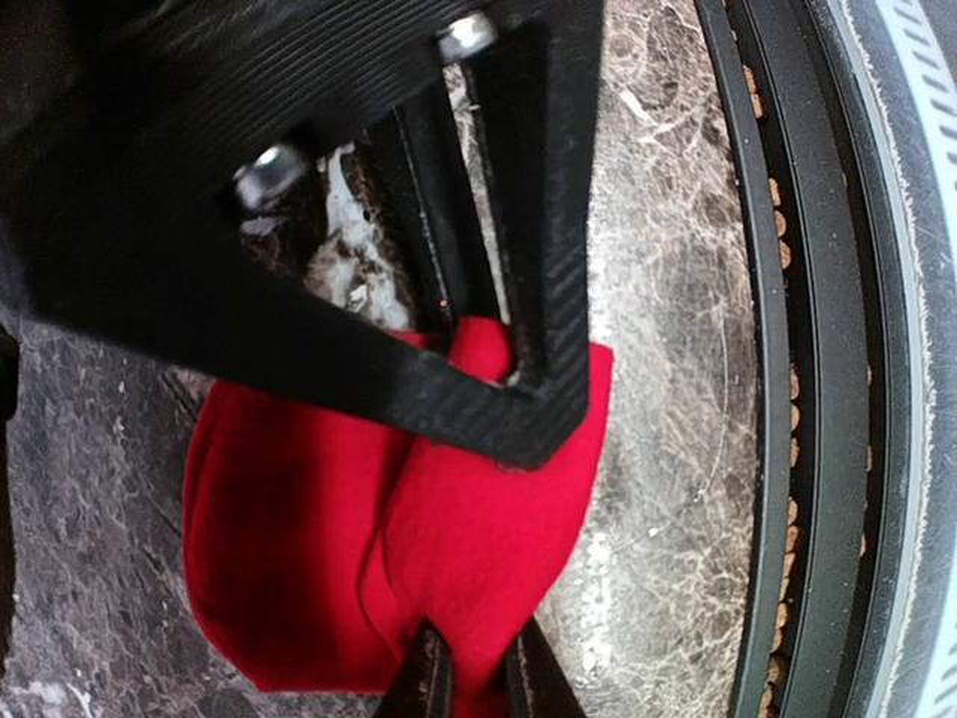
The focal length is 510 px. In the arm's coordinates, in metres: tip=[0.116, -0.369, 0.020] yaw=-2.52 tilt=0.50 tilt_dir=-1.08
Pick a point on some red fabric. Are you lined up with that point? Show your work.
Red fabric: at (465, 555)
Going straight down, the gripper lands at: (477, 628)
Error right in the image: about -0.002 m
Error up in the image: about 0.018 m
Image right, in the arm's axes = (cos(yaw), sin(yaw)) = (cos(-2.52), sin(-2.52)) = (-0.813, -0.582)
Image up, in the arm's axes = (-sin(yaw), cos(yaw)) = (0.582, -0.813)
Move = error right * image right + error up * image up = -0.002 * (-0.813, -0.582) + 0.018 * (0.582, -0.813) = (0.012, -0.013) m
New position = tip + move = (0.116, -0.369) + (0.012, -0.013) = (0.128, -0.382) m
Length of the move = sqrt(0.012^2 + (-0.013)^2) = 0.018 m
Lined up (within 0.02 m)? 0.018 < 0.02, so yes
